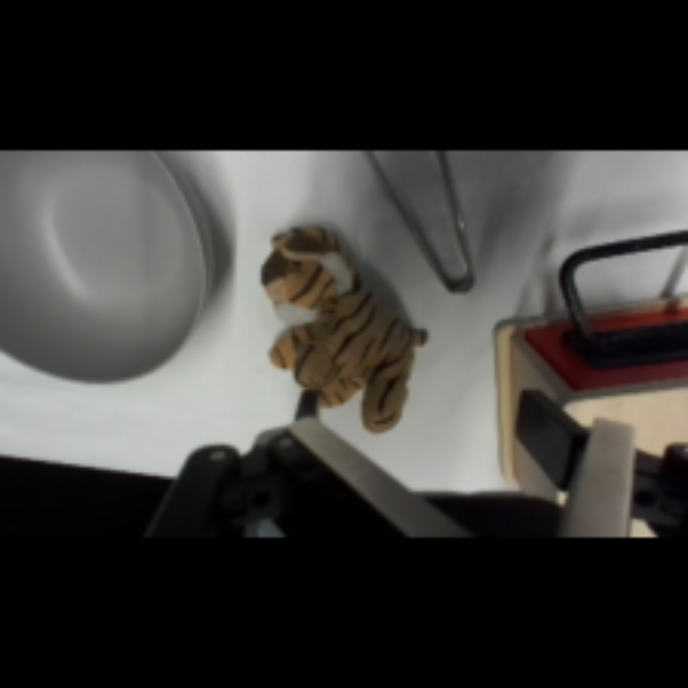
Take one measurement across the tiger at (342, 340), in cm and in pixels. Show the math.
Real span ≈ 12.7 cm
Edge pixels: (268, 260), (404, 406)
Span in the image = √((404 − 268)² + (406 − 260)²) = 200 px
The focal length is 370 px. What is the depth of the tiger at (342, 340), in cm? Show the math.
Depth = focal length × real span / span in the image = 370 × 12.7 / 200 = 23.5 cm
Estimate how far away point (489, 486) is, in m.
0.355
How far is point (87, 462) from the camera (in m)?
0.367
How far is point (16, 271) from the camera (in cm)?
26.0
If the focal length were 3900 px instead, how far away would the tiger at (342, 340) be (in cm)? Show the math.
Depth = focal length × real span / span in the image = 3900 × 12.7 / 200 = 247.7 cm
